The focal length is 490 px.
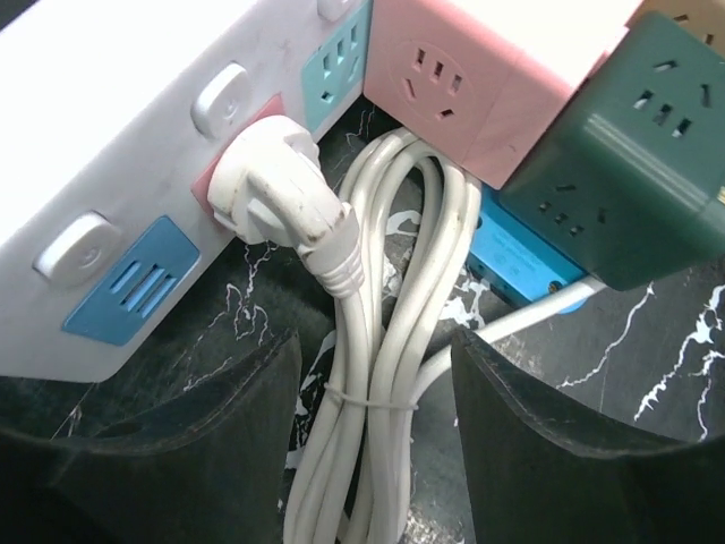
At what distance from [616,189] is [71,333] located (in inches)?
5.44

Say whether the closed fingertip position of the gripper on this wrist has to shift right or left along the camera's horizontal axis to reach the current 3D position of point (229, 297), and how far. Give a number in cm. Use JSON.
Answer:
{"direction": "left", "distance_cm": 5.5}

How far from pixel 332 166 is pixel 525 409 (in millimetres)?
138

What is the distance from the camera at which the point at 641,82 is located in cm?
12.2

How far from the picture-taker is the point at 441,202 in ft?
0.62

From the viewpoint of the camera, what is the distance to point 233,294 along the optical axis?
0.19m

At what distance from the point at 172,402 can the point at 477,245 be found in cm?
12.5

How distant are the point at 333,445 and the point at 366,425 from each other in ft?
0.04

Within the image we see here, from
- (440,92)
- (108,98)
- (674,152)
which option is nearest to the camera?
(108,98)

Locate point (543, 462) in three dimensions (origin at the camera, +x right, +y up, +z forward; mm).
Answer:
(25, -26, 66)

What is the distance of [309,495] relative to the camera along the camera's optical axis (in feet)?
0.55

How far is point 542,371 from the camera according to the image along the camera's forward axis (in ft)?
0.64

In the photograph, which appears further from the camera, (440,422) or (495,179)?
(440,422)

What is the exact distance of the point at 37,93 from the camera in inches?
3.41

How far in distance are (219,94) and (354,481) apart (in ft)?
0.46

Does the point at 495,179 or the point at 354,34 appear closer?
the point at 354,34

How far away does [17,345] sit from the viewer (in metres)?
0.10

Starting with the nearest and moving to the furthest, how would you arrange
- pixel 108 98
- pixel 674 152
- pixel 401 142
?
pixel 108 98 → pixel 674 152 → pixel 401 142

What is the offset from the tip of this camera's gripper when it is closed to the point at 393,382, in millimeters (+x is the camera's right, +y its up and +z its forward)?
(7, -17, 19)

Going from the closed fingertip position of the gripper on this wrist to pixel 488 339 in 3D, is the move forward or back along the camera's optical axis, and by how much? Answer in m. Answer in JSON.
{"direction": "forward", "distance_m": 0.032}

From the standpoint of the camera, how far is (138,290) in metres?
0.12

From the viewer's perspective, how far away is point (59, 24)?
0.09 metres

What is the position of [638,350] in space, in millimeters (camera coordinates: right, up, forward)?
(115, -33, 199)

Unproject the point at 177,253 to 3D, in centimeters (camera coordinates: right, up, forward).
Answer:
(-4.8, 0.5, 12.9)

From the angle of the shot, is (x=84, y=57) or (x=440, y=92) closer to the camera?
(x=84, y=57)

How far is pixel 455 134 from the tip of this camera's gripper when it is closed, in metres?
0.07
